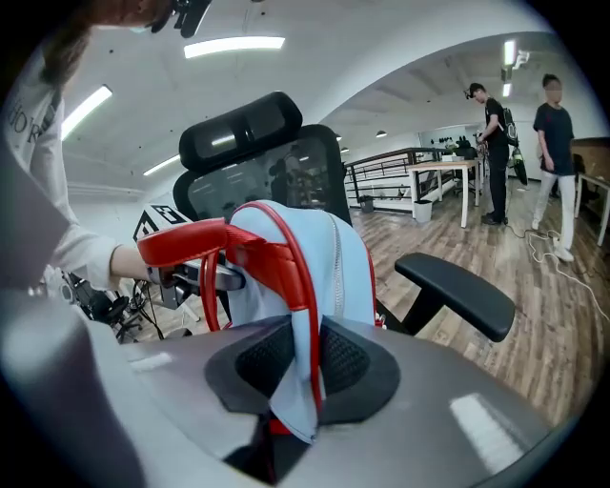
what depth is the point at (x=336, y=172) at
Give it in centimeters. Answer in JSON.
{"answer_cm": 37.3}
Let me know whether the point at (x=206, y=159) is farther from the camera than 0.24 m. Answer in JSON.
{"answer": true}
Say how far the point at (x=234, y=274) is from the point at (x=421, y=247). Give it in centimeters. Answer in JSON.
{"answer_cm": 165.3}
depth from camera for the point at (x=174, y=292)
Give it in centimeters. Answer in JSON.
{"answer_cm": 18.1}
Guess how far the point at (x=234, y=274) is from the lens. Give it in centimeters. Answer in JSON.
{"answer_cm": 19.2}
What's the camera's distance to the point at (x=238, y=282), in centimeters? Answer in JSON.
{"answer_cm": 19.2}
